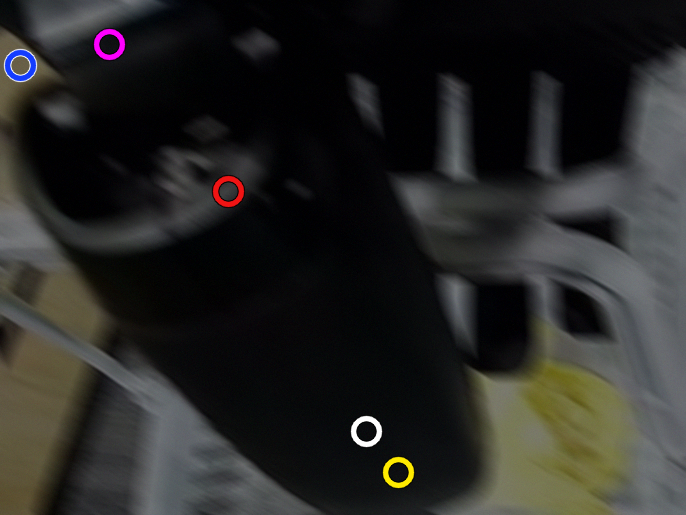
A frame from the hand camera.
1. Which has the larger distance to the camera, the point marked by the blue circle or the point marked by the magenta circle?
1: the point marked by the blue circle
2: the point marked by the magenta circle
1
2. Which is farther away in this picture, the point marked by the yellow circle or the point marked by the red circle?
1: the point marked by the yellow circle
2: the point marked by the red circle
1
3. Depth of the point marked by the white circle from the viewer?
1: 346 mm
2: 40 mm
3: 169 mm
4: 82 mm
4
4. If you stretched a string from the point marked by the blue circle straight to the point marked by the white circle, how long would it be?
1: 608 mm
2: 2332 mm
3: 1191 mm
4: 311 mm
1
